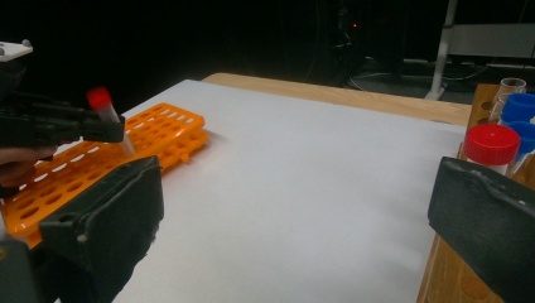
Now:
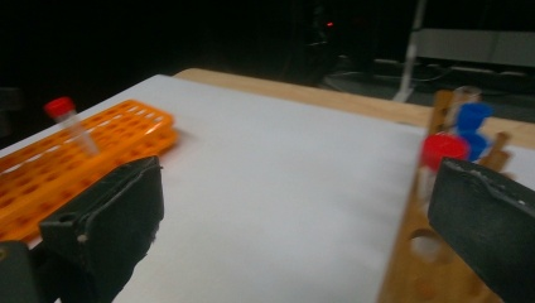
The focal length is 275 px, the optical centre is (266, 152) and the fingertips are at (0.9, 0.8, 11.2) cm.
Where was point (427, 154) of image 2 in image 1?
[470, 148]
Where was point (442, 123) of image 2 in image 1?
[486, 116]
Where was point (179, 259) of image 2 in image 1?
[208, 260]
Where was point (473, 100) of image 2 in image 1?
[519, 92]
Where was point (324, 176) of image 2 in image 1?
[355, 175]
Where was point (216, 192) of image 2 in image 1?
[246, 192]
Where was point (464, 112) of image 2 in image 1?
[514, 102]
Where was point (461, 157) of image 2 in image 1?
[508, 148]
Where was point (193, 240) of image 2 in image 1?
[222, 241]
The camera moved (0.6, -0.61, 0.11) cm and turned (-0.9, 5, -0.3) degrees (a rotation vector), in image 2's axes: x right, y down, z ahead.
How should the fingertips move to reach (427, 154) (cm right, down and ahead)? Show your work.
Match in image 1: (470, 148)
Lens distortion: small
Corrected for the turn = (470, 148) rotated by (0.9, -5, 0.3) degrees = (435, 145)
Disparity in y = 145 − 154 = -9 px, too small to triangulate
Depth by eye ≈ 14.2 cm
Right of the camera = (x − centre x) × depth ÷ focal length = (427 − 266) × 14.2 ÷ 275 = 8.3 cm
Down from the camera = (y − centre y) × depth ÷ focal length = (154 − 152) × 14.2 ÷ 275 = 0.1 cm
From the fingertips = (right, down, depth) − fingertips = (8.3, 0.1, 14.2) − (0.9, 0.8, 11.2) = (7.4, -0.7, 3.0) cm
Between the fingers? no
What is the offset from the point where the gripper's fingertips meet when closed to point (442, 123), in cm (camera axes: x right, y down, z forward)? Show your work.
Match in image 1: (486, 116)
Lens distortion: small
Corrected for the turn = (486, 116) rotated by (0.9, -5, 0.3) degrees = (450, 115)
Disparity in x = 450 − 442 = 8 px, too small to triangulate
Depth by eye ≈ 23.3 cm
Right of the camera ≈ 15.1 cm
Down from the camera ≈ -2.5 cm
From the fingertips = (right, down, depth) − fingertips = (15.1, -2.5, 23.3) − (0.9, 0.8, 11.2) = (14.2, -3.3, 12.1) cm
Between the fingers? no
